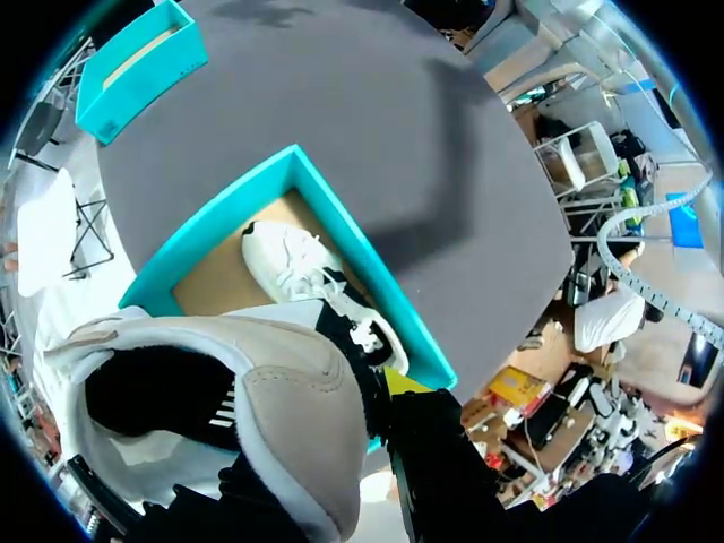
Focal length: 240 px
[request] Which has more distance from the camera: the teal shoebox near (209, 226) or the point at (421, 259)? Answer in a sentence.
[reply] Between the teal shoebox near (209, 226) and the point at (421, 259), the one that lies farther from the camera is the point at (421, 259).
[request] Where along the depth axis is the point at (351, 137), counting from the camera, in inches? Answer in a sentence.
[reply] The distance between the lens and the point at (351, 137) is 14.8 inches.
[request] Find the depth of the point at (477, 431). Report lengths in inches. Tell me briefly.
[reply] The point at (477, 431) sits 48.9 inches from the camera.
